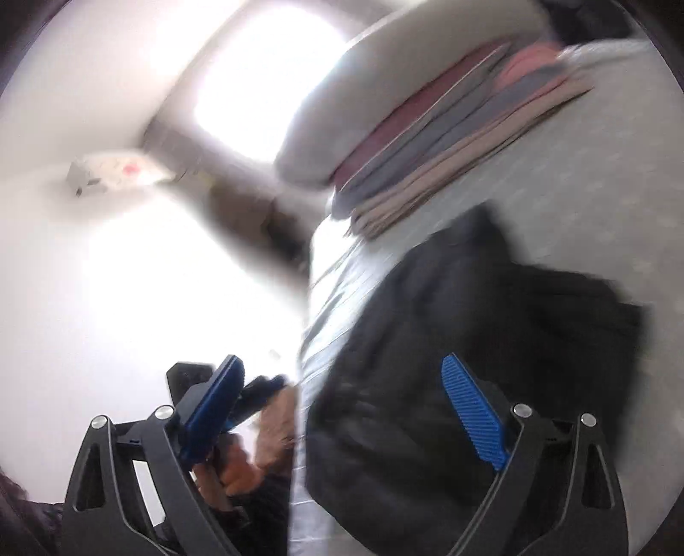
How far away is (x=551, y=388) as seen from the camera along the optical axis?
0.156m

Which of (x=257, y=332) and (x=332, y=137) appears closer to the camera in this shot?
(x=332, y=137)

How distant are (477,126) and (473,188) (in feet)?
0.576

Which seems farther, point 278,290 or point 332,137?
point 278,290

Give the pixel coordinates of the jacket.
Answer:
(492, 342)

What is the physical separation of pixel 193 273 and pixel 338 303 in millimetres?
1272

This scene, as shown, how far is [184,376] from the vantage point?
322 millimetres

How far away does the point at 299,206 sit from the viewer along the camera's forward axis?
7.628ft

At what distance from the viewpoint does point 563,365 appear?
15.7 centimetres

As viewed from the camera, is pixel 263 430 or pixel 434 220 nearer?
pixel 434 220

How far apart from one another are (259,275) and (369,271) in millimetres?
1535

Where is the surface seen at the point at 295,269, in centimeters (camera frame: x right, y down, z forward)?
(-45.1, -16.5, 247.0)

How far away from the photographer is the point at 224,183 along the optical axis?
2034mm

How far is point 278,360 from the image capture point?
5.240ft

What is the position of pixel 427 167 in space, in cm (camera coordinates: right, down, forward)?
(21.6, -30.5, 60.3)

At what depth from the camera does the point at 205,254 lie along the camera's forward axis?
1718mm

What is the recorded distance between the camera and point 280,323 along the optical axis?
1.830 meters

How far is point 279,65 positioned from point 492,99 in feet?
7.621
